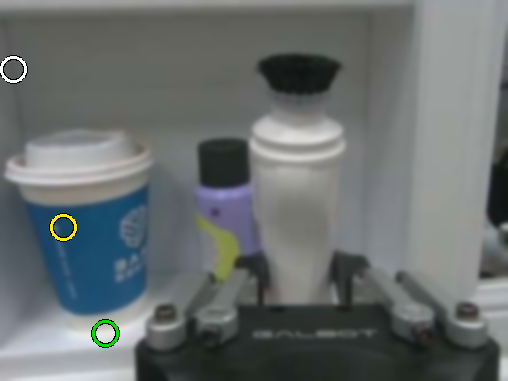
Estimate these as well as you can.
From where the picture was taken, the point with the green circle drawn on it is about 31.2 centimetres away.
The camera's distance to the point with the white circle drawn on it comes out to 32.8 centimetres.
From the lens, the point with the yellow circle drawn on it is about 28.1 centimetres away.
